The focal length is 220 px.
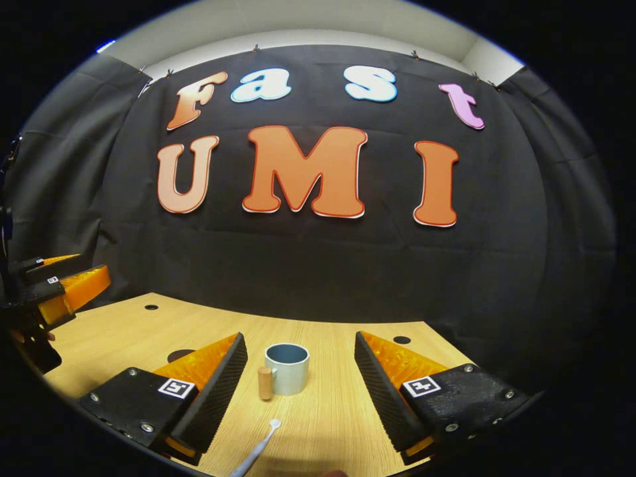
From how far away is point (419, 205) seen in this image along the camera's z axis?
0.57m

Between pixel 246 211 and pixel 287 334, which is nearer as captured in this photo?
pixel 287 334

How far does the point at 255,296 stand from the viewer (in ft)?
2.11

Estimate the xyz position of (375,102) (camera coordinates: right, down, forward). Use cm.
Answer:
(20.1, -50.4, 54.3)

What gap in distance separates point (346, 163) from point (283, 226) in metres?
0.27

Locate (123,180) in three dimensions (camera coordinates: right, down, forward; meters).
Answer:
(-0.802, -0.291, 0.574)

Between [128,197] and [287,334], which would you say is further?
[128,197]

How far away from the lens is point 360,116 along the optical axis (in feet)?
1.81

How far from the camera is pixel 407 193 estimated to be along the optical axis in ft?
1.85

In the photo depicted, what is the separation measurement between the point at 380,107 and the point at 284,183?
0.43 m

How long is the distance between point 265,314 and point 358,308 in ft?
1.00

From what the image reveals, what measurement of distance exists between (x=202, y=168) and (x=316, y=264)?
20.48 inches

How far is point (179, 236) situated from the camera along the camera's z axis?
2.109 feet

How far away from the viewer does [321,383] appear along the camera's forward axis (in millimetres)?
301

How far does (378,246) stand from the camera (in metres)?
0.59

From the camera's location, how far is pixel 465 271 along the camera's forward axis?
57.4cm

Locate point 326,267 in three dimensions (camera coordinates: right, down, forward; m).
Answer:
(0.027, 0.094, 0.611)

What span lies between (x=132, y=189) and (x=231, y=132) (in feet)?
1.68

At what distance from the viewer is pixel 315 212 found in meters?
0.59

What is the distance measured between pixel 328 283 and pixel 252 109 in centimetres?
70.0
